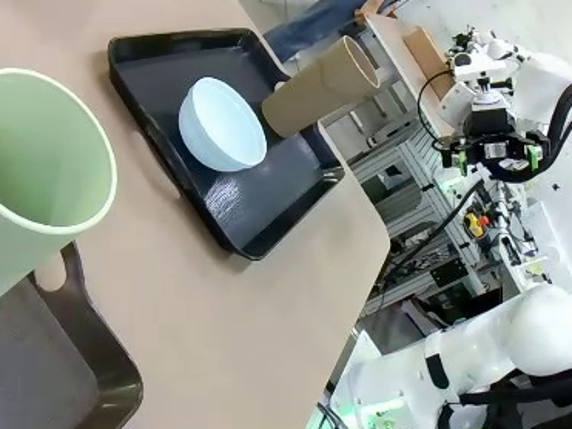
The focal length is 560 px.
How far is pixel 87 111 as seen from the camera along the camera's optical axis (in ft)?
0.880

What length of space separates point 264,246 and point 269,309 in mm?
70

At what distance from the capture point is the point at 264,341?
574 mm

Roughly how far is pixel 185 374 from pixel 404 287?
2165 mm

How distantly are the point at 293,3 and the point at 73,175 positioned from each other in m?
4.160

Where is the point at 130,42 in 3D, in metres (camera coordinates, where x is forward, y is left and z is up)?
(0.597, 0.176, 0.195)

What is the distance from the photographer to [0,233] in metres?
0.210

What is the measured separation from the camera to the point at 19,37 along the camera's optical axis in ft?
1.622

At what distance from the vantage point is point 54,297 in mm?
384

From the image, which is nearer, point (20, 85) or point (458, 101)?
point (20, 85)

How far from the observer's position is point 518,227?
2.550m

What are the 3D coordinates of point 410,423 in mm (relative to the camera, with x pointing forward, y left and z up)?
(870, -206, -347)

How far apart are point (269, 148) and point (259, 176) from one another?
0.072 m

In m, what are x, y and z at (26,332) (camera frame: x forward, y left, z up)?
(0.358, 0.183, -0.077)

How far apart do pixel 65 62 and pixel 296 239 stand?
36.5 centimetres

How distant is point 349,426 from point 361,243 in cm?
30.1

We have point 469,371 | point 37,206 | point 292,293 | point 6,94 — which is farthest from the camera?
point 469,371

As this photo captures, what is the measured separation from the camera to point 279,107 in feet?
2.607

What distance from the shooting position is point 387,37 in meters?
2.205

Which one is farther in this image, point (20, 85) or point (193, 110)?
point (193, 110)

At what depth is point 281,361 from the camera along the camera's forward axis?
1.901 feet

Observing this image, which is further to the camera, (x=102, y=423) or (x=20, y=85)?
(x=102, y=423)

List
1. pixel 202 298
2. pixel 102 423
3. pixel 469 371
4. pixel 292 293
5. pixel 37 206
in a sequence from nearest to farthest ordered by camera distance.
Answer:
pixel 37 206
pixel 102 423
pixel 202 298
pixel 292 293
pixel 469 371
